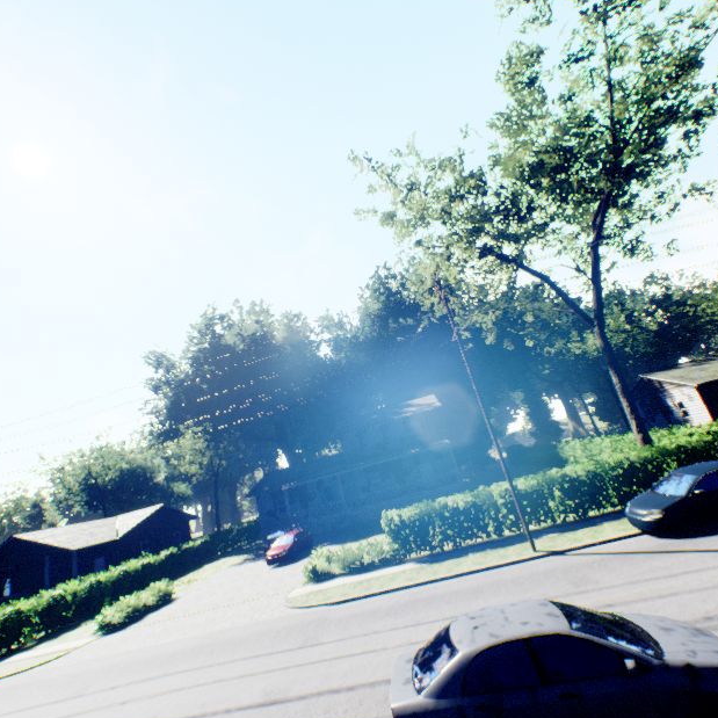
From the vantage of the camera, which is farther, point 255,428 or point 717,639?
point 255,428

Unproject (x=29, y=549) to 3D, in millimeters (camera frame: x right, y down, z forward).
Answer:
(-26855, 15546, 29854)

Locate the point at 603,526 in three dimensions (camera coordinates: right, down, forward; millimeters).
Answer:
(9550, 6543, 14561)

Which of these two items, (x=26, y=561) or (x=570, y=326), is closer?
(x=26, y=561)

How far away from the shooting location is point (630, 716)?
14.9ft

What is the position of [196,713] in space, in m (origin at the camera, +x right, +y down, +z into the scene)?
(-3.82, 8.36, 8.63)

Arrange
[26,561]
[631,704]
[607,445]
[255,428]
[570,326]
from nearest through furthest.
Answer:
[631,704] → [607,445] → [26,561] → [255,428] → [570,326]

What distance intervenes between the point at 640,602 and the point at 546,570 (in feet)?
11.9

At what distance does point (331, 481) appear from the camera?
37.4m

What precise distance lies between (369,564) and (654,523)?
11.4m

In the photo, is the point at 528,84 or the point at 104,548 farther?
the point at 104,548

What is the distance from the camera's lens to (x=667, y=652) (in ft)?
16.0

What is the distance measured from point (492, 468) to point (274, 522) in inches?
1636

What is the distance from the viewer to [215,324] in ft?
193

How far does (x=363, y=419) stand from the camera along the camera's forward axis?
40.7 m

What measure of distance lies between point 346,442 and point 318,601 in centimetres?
2369

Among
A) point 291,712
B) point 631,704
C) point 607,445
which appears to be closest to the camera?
point 631,704

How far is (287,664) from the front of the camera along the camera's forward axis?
9983 millimetres

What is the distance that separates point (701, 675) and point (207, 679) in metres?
11.4

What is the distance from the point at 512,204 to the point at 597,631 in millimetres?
19077

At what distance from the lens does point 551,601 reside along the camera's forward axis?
20.5 feet

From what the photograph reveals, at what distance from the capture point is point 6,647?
19.8 metres

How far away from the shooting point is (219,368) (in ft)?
169
